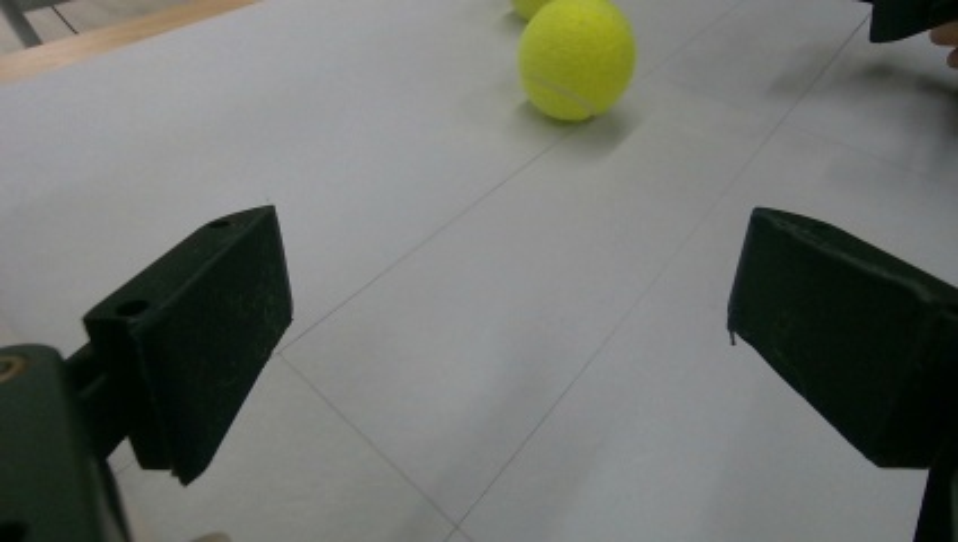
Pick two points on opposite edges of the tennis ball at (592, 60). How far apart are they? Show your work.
Real span ≈ 6.2 cm
Endpoints: (518, 60), (633, 60)
Span in the image = 633 - 518 = 115 px
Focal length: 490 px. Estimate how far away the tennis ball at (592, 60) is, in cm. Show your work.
Depth = focal length · real span / span in the image = 490 · 6.2 / 115 = 26.4 cm
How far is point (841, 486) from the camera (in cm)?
15.9
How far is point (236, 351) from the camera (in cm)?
7.9
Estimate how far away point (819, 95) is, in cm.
33.2
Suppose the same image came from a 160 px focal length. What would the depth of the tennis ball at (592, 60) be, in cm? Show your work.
Depth = focal length · real span / span in the image = 160 · 6.2 / 115 = 8.6 cm
